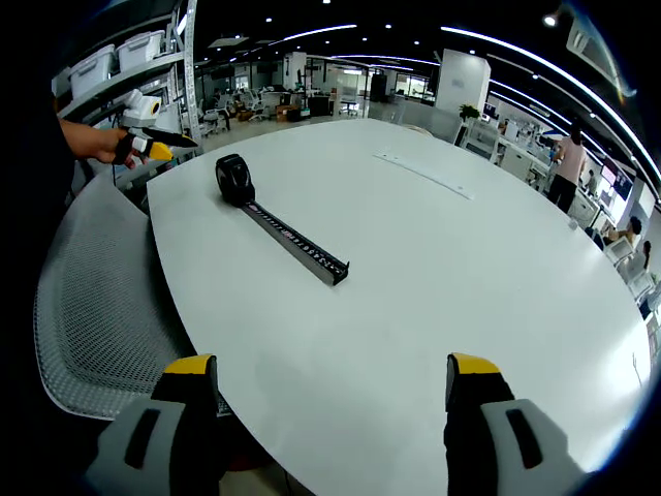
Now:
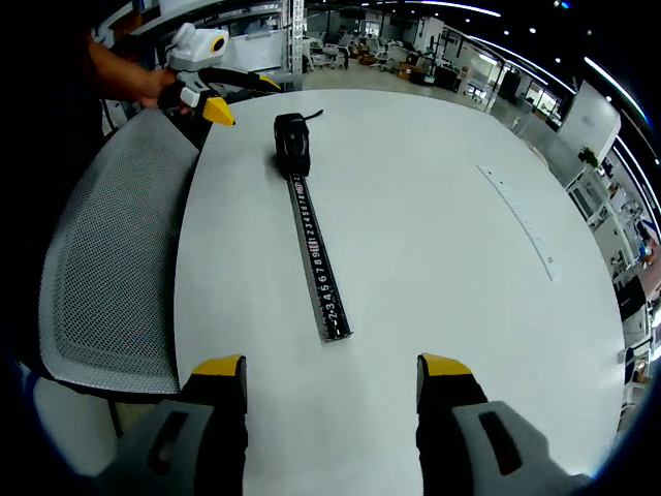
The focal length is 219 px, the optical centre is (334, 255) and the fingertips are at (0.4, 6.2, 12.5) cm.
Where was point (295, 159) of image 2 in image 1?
[244, 189]
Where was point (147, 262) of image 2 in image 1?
[138, 299]
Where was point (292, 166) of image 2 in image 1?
[243, 196]
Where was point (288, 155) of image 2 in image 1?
[237, 186]
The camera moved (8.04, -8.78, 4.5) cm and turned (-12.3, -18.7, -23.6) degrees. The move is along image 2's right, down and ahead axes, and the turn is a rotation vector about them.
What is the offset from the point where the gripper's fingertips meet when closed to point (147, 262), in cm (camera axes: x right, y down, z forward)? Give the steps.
In image 1: (138, 299)
Lens distortion: large, but it has little effect on this depth
With the camera's turn undone = (138, 299) rotated by (12.3, 18.7, 23.6) degrees = (245, 194)
Shift in x = 245 - 147 = 98 px
Pixels from centre = 245 - 334 = -89 px
Depth = (focal length * move right - pixels from centre * move ahead) / shift = (219 * 8.04 - (-89) * 4.5) / 98 = (1760.76 - (-400.5)) / 98 = 2161.26 / 98 = 22.1 cm
Right of the camera ~ -25.9 cm
Down from the camera ~ 1.0 cm
From the fingertips = (right, down, depth) - fingertips = (-25.9, 1.0, 22.1) - (0.4, 6.2, 12.5) = (-26.3, -5.2, 9.6) cm
Between the fingers? no
